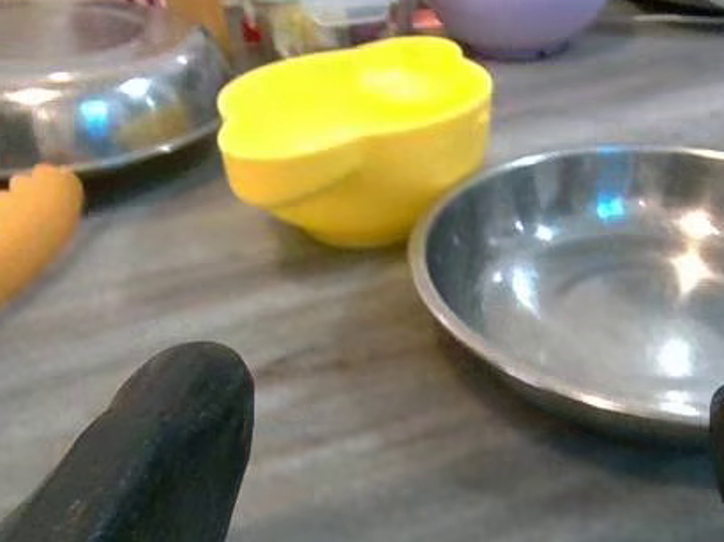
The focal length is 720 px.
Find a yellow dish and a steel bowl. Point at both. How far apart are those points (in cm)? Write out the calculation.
Yellow dish: pixel (343, 143), depth ≈ 23.1 cm
Steel bowl: pixel (625, 281), depth ≈ 25.1 cm
Offset across the image ≈ 10.5 cm
Depth offset = 25.1 − 23.1 = 2.0 cm
Distance = √(offset across the image² + depth offset²) = √(10.5² + 2.0²) = 10.7 cm
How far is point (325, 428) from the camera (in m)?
0.20
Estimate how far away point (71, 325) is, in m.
0.25
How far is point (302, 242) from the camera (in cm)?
28.9
